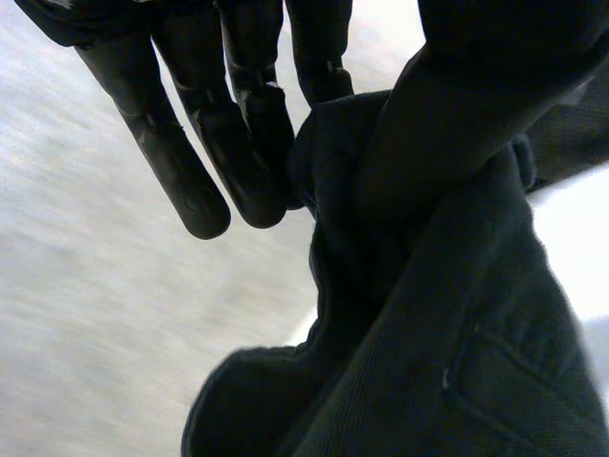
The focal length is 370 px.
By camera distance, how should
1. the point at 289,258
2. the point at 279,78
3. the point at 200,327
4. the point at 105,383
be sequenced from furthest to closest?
the point at 279,78 > the point at 289,258 > the point at 200,327 > the point at 105,383

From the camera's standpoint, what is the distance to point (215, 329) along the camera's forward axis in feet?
2.269

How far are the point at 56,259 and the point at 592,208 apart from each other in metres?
0.759

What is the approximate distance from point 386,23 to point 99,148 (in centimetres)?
150.7

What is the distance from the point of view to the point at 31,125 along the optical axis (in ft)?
2.074

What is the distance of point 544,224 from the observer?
0.507 metres

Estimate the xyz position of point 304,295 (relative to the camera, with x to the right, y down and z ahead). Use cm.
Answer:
(-0.3, 14.4, 84.5)

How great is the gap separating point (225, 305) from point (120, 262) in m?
0.205

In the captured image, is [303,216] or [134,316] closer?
[134,316]

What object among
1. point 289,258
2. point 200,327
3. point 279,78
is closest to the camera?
point 200,327

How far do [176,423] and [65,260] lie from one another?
31.4 centimetres

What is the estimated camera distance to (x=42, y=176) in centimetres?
61.2

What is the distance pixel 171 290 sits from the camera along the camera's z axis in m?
0.670

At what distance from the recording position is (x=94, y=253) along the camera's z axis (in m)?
0.616

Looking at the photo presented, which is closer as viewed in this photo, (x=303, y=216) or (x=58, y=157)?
(x=58, y=157)

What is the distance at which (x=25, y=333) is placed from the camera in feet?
1.711

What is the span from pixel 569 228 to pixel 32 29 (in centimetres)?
95.4

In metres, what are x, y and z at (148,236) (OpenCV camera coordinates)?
(-0.287, 0.009, 0.682)

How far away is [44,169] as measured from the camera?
618mm

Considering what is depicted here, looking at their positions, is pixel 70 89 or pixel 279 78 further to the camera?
pixel 279 78

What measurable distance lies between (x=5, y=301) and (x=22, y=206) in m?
0.150

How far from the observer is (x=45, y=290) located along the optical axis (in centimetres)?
55.5

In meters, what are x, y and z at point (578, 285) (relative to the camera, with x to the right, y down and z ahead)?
(0.269, 0.053, 0.365)
